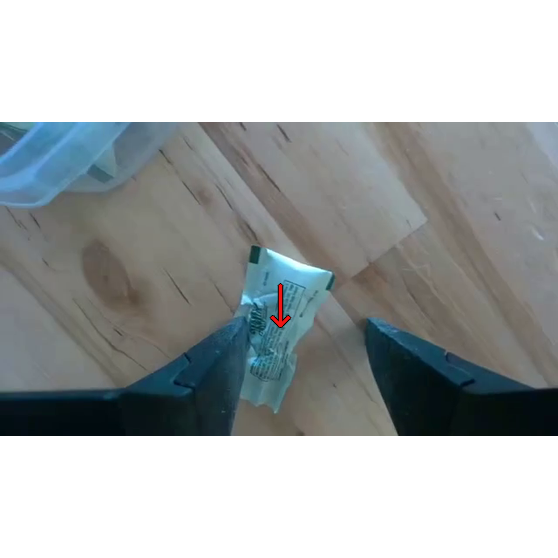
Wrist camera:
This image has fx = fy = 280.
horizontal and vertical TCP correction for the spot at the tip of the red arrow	11 mm left and 9 mm up
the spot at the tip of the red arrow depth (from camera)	93 mm
